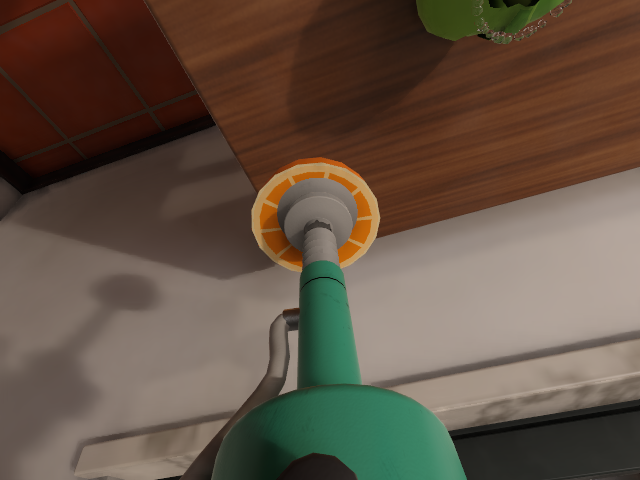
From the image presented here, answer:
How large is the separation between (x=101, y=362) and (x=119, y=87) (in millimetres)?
779

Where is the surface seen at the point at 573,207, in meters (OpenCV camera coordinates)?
(0.321, -0.041, 0.431)

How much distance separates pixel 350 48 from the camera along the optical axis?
0.747 ft

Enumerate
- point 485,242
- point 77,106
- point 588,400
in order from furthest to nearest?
point 77,106
point 485,242
point 588,400

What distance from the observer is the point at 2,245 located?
0.885 meters

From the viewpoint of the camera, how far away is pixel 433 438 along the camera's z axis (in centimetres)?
6.1

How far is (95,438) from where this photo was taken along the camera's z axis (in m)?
0.426

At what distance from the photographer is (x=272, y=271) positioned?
52.1 centimetres

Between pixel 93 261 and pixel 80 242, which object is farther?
pixel 80 242

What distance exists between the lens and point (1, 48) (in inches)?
33.73

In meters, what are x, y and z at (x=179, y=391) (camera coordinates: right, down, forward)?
(-0.178, 0.192, 0.433)

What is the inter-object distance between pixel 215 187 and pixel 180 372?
41.2 cm

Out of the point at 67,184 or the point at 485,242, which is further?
the point at 67,184

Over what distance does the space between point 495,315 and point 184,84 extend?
96.1cm

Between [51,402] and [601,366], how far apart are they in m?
0.666

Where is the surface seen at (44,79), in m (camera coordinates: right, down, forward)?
(-0.739, -0.431, 0.915)

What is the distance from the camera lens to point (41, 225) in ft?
2.924

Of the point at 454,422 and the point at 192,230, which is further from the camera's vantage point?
the point at 192,230

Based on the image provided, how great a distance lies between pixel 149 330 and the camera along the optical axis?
520 millimetres

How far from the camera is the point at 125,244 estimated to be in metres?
0.703

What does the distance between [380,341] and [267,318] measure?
0.159 meters

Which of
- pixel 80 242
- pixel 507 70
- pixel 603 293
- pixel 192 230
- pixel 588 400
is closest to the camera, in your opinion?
pixel 507 70

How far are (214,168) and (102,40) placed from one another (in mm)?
455
